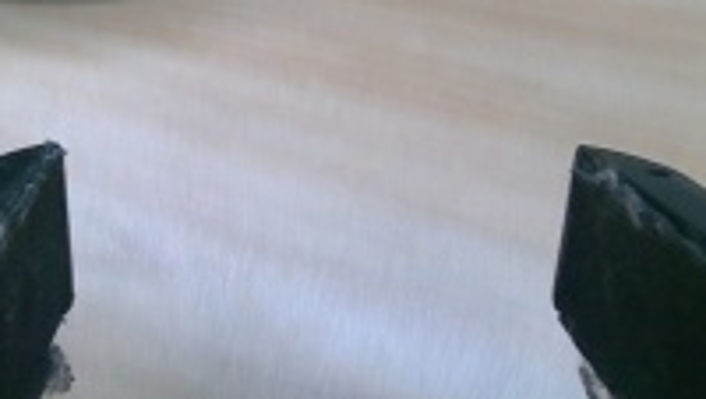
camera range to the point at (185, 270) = 135 mm.
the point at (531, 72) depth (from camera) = 172 mm.
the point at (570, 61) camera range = 175 mm.
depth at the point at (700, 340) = 79 mm.
